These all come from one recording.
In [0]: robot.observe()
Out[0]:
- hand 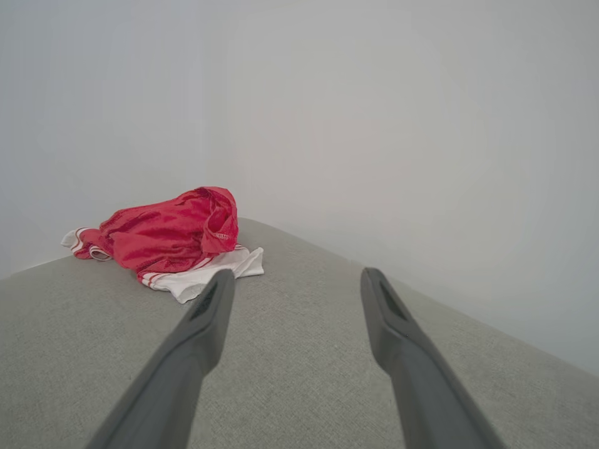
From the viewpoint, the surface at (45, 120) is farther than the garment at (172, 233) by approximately 253 millimeters.
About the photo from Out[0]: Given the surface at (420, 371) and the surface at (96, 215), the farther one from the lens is the surface at (96, 215).
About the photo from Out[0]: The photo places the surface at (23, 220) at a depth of 710 millimeters.
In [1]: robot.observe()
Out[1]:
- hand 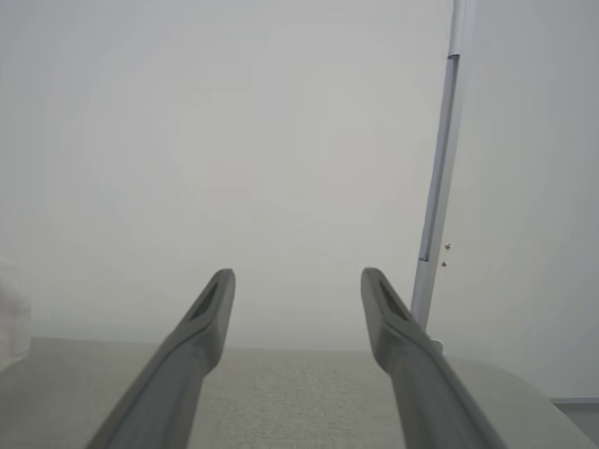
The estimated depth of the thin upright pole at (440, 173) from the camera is 599 millimeters.
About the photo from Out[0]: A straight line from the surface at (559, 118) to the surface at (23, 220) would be 1049 millimeters long.
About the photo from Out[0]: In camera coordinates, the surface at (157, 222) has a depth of 414 millimeters.
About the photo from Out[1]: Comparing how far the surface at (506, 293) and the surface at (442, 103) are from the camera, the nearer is the surface at (442, 103).
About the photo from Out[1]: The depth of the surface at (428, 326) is 682 millimeters.
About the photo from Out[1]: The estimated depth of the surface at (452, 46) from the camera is 507 millimeters.
